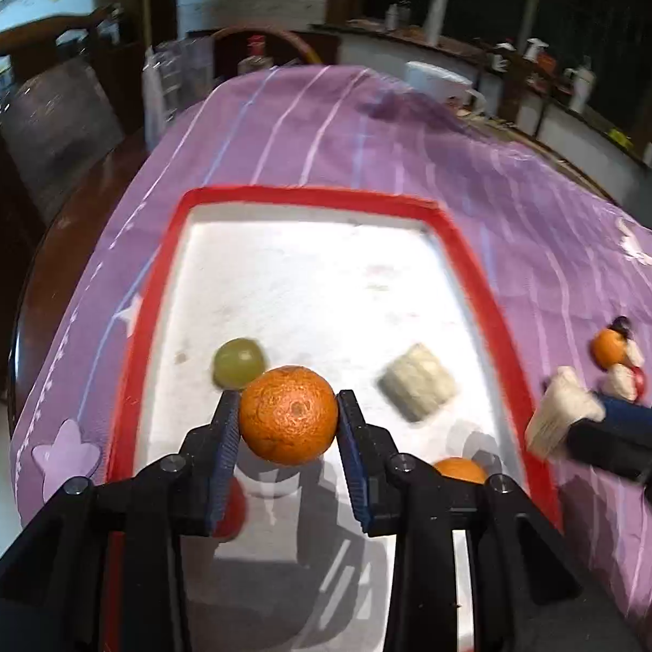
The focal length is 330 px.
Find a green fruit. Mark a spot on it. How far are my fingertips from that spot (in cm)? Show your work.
Where the fingertips would meet: pixel (287, 400), depth ≈ 13.1 cm
Green fruit: pixel (237, 363), depth ≈ 15.4 cm
Forward = object depth - fingertip depth = 15.4 - 13.1 = 2.3 cm
Right of the fingertips ≈ -2.4 cm
Down from the fingertips ≈ -1.1 cm
Total distance = √(forward² + right² + down²) = √(2.3² + (-2.4)² + (-1.1)²) = 3.5 cm
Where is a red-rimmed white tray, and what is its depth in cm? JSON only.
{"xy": [336, 278], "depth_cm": 21.7}
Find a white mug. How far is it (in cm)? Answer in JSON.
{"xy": [450, 88], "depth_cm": 34.8}
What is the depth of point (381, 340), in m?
0.190
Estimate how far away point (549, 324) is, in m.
0.206
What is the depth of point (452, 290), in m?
0.217
